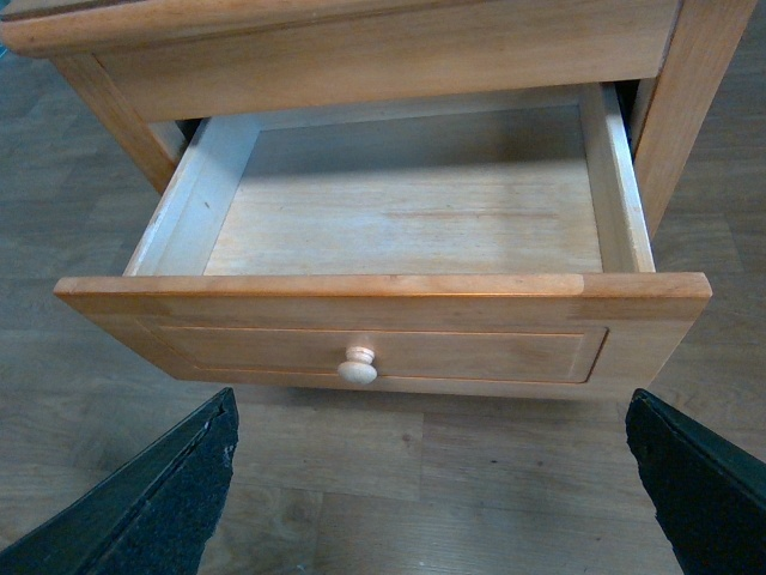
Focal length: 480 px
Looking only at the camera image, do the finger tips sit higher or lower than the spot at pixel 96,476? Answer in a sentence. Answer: The finger tips are higher in the camera image.
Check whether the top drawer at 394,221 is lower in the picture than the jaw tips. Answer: Nope.
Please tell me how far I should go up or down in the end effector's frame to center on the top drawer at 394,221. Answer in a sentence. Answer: The TCP, moving up or down in the gripper's frame to center on the top drawer at 394,221, needs to go 0.083 metres down.
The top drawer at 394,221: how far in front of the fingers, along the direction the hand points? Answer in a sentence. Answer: The forward offset of the top drawer at 394,221 from the gripper's fingertips along the tool axis is 0.312 metres.
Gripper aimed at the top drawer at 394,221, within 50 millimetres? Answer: Nope.
